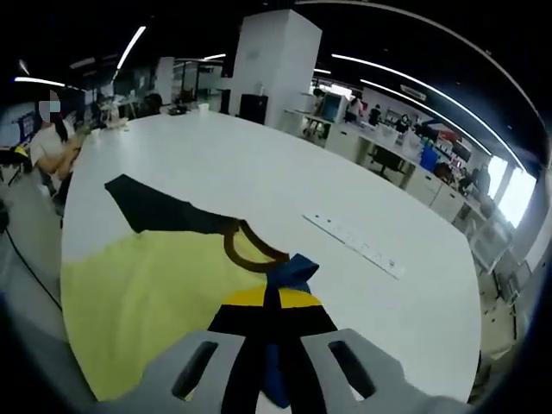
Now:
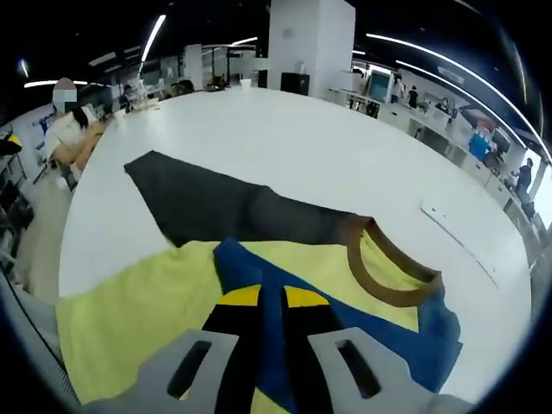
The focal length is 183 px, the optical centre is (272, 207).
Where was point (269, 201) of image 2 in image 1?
[187, 211]
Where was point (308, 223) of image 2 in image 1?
[206, 223]
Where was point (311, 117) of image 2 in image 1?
[244, 146]
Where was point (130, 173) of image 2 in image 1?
[109, 190]
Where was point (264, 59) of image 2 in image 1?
[228, 78]
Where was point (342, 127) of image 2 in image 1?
[267, 154]
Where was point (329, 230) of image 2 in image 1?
[217, 227]
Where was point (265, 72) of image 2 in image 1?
[228, 91]
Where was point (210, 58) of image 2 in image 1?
[181, 71]
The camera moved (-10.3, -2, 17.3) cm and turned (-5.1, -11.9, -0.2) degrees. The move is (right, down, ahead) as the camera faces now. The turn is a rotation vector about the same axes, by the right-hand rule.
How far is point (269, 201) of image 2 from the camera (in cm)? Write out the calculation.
In image 1: (187, 211)
Lens distortion: too large to triangulate
Depth by eye ~ 24.1 cm
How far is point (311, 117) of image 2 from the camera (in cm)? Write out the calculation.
In image 1: (244, 146)
Lens distortion: too large to triangulate
Depth by eye ~ 57.6 cm
